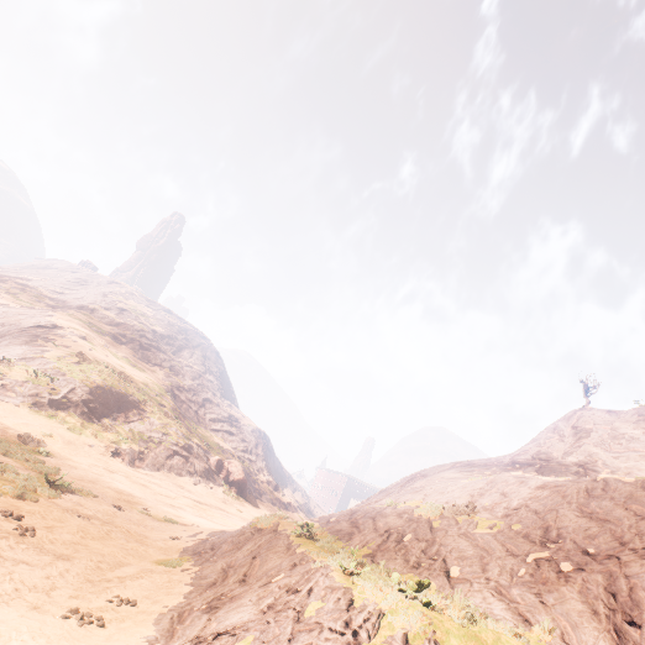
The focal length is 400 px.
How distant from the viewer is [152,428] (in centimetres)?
3560

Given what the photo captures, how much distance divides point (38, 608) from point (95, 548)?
4.39 m

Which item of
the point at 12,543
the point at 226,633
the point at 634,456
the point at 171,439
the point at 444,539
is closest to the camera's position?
the point at 226,633

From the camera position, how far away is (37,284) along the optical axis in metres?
66.4

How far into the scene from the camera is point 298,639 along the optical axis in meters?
5.77

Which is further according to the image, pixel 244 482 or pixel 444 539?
pixel 244 482

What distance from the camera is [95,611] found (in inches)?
304

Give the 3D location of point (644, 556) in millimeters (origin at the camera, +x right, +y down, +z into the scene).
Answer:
(7214, 5273, 8397)

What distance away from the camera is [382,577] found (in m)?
8.52

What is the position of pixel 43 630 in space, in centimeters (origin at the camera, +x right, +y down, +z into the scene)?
(-460, 513, 652)

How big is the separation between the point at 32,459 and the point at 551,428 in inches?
1586

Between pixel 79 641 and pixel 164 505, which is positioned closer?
pixel 79 641

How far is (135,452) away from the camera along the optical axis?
98.9 ft

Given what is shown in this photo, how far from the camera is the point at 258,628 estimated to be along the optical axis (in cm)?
628

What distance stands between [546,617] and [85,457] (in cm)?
2488

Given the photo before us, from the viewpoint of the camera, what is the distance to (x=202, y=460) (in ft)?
127

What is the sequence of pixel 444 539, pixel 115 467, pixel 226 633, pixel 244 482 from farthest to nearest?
pixel 244 482 → pixel 115 467 → pixel 444 539 → pixel 226 633

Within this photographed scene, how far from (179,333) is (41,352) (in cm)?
4164

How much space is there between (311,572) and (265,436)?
66257mm

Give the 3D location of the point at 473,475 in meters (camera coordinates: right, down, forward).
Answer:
(10.38, 10.53, 26.27)

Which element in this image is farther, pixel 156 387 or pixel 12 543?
pixel 156 387

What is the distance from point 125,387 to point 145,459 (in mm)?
9322

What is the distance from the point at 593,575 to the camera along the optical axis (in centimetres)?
824
